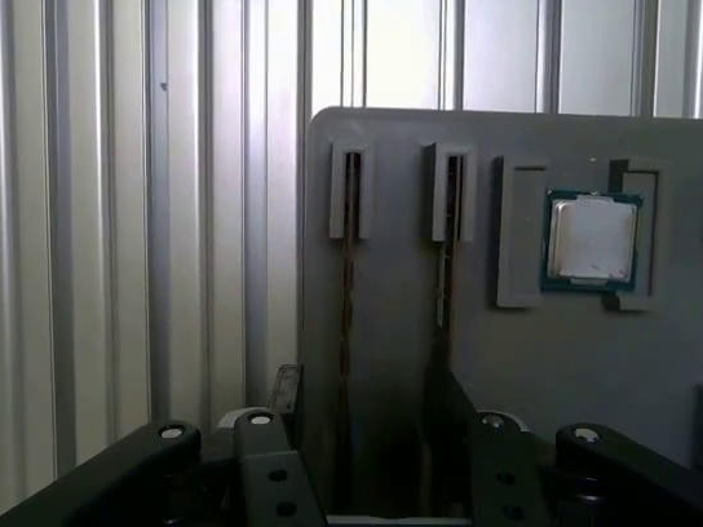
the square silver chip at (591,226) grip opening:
32mm
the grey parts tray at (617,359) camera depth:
204mm
